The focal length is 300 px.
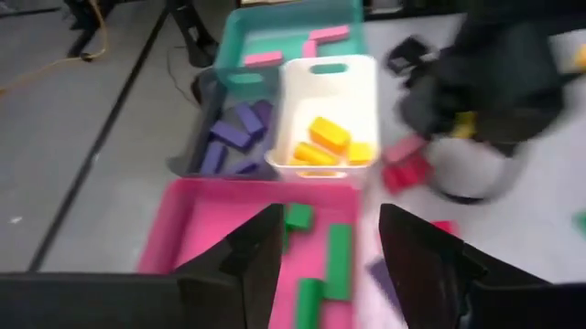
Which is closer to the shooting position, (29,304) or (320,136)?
(29,304)

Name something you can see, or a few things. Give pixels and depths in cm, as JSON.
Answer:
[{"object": "white tray", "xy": [302, 68], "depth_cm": 46.6}, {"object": "pink tray", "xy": [184, 229], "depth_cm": 42.2}]

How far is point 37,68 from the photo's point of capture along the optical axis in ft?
7.152

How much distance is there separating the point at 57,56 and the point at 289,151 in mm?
2644

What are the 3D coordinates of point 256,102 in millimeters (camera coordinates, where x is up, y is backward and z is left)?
(114, -521, 68)

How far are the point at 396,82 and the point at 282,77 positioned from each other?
7.91 inches

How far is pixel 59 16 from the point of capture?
251.7cm

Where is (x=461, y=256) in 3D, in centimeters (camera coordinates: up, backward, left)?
(-2.0, -6.6, -3.7)

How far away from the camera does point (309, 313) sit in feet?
1.063

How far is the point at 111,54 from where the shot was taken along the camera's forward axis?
2115mm

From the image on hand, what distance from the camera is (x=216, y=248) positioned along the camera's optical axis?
0.237 feet

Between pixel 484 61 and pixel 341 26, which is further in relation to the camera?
pixel 341 26

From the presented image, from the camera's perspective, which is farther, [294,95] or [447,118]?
[294,95]

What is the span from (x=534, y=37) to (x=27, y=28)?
3.555m

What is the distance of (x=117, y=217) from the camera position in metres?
1.422

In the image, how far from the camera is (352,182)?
0.387 m

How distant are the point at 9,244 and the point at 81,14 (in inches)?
69.02

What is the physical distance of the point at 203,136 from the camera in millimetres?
483
